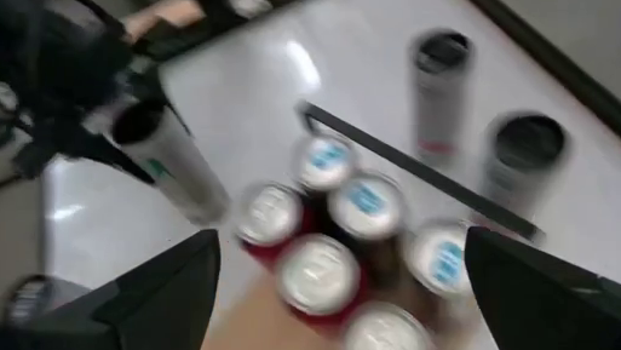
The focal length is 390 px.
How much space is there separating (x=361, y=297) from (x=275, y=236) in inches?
3.00

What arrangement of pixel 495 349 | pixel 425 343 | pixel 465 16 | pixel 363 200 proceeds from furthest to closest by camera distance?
pixel 465 16, pixel 495 349, pixel 363 200, pixel 425 343

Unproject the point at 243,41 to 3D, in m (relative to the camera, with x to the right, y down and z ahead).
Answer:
(-0.117, -0.233, 0.696)

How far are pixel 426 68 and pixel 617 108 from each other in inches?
10.20

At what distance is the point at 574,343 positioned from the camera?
71 mm

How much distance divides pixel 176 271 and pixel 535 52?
0.582m

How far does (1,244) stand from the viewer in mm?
669

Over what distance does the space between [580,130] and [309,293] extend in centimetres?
39.4

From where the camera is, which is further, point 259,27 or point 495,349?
point 259,27

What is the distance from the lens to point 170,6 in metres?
0.793

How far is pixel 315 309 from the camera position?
26.0cm

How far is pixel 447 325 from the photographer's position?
303 mm

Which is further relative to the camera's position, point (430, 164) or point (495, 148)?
point (430, 164)

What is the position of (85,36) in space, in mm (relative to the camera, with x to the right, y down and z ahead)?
(-166, -102, 289)

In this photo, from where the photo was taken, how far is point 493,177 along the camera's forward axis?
0.318m

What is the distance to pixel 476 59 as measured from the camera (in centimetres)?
55.1

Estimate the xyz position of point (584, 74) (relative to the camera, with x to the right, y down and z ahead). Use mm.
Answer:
(334, -122, 485)

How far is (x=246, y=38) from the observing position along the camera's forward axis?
0.700 m

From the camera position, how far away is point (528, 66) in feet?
1.723

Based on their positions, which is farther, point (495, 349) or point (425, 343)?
point (495, 349)

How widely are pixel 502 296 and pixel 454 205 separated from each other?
37.7cm

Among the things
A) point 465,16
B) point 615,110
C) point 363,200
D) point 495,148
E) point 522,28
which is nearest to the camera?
point 363,200

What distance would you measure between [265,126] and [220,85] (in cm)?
13.2
